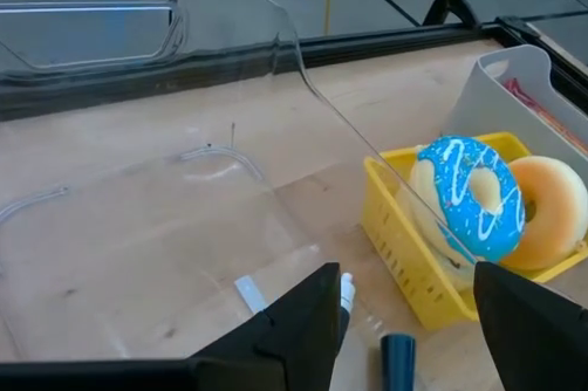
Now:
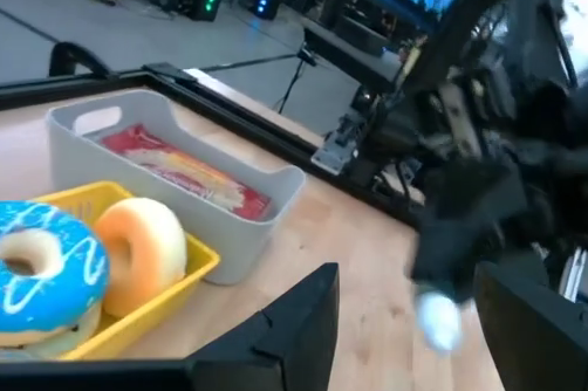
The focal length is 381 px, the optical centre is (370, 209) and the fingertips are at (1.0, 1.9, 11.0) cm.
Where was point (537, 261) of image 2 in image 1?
out of view
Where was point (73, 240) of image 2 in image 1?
[508, 186]
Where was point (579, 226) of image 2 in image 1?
out of view
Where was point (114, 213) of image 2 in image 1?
[523, 167]
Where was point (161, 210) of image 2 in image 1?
[574, 174]
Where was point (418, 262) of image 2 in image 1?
out of view
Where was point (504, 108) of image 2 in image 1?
out of view
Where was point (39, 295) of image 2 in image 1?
[494, 230]
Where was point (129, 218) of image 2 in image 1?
[543, 175]
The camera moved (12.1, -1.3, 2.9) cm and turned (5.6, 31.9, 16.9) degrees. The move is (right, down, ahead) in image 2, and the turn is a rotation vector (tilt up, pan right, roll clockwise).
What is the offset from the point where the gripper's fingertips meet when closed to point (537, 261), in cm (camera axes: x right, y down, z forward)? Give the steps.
Match in image 1: out of view, so can't triangulate
Depth ≈ 20.0 cm
Right of the camera = (x - centre x) · depth / focal length = (537 - 370) · 20.0 / 381 = 8.8 cm
Down from the camera = (y - centre y) · depth / focal length = (261 - 209) · 20.0 / 381 = 2.7 cm
From the fingertips = (right, down, depth) - fingertips = (8.8, 2.7, 20.0) - (1.0, 1.9, 11.0) = (7.8, 0.8, 9.0) cm
Is that point where the fingertips would close? no
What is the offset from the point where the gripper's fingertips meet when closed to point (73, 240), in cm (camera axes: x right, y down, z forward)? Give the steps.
Match in image 1: (508, 186)
Lens distortion: small
Corrected for the turn = (508, 186) rotated by (-5.6, -31.9, -16.9) degrees = (285, 217)
Parallax in x = 285 - 73 = 212 px
Pixels from centre = 285 - 370 = -85 px
Depth = (focal length · move right - pixels from centre · move ahead) / parallax = (381 · 12.1 - (-85) · 2.9) / 212 = (4610.1 - (-246.5)) / 212 = 4856.6 / 212 = 22.9 cm
Right of the camera ≈ -18.1 cm
Down from the camera ≈ 1.9 cm
From the fingertips = (right, down, depth) - fingertips = (-18.1, 1.9, 22.9) - (1.0, 1.9, 11.0) = (-19.1, 0.0, 11.9) cm
Is that point where the fingertips would close? no
